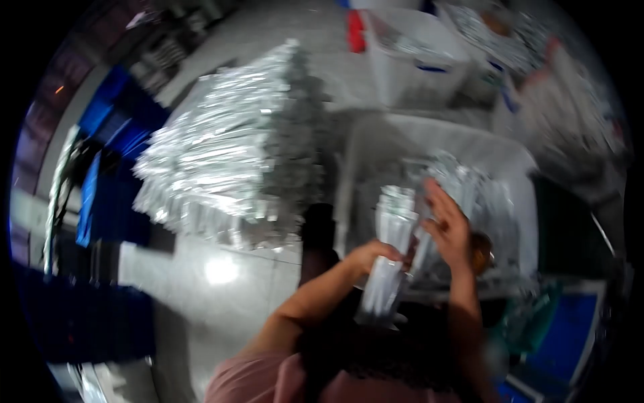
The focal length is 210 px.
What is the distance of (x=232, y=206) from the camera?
343 millimetres

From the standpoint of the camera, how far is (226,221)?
1.242ft

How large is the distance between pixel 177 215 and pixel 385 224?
51.3 centimetres

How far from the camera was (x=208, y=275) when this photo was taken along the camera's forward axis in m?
0.958

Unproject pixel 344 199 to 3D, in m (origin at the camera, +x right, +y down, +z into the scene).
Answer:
(0.045, -0.039, 0.523)

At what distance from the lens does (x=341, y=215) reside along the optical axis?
0.511m

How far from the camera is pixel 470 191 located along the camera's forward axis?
557 millimetres

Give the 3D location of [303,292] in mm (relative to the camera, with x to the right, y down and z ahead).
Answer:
(-39, 132, 332)

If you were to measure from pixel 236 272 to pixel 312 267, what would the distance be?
652 millimetres

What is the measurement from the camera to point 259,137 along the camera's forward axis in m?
0.340

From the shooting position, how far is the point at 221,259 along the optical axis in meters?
0.976

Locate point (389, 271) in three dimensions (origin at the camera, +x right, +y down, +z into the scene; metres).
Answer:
(0.102, 0.091, 0.318)

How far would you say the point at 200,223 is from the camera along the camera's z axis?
399mm

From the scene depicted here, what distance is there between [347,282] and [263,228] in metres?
0.200

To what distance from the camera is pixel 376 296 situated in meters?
0.338
